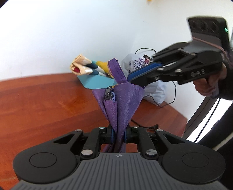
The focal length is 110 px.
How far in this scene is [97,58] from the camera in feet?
2.191

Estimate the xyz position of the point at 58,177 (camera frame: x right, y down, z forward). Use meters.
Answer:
(-0.029, 0.040, 0.036)

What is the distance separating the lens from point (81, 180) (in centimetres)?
3.7

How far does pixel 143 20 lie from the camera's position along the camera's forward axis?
0.706m

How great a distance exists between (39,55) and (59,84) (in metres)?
0.183

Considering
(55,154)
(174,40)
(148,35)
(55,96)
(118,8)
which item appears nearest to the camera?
(55,154)

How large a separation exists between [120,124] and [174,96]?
70.8 cm

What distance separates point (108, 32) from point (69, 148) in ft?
2.242

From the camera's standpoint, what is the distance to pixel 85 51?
0.584 metres

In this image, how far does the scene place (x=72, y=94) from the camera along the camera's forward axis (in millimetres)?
440

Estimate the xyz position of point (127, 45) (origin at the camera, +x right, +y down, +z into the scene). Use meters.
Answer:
(0.057, -0.380, 0.773)

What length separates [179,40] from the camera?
599 mm

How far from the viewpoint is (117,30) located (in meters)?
0.633

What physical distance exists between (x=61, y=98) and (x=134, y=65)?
0.377 m

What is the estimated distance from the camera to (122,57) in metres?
0.825

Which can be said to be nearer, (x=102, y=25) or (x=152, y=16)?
(x=102, y=25)

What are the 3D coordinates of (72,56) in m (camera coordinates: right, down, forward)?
(-0.258, -0.216, 0.540)

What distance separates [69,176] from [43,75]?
578mm

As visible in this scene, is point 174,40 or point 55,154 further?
point 174,40

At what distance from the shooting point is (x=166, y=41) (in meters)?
0.656

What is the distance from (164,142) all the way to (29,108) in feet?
1.297

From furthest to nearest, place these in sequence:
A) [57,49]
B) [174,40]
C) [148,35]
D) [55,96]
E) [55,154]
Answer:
[148,35]
[174,40]
[57,49]
[55,96]
[55,154]

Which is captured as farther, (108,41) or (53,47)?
(108,41)
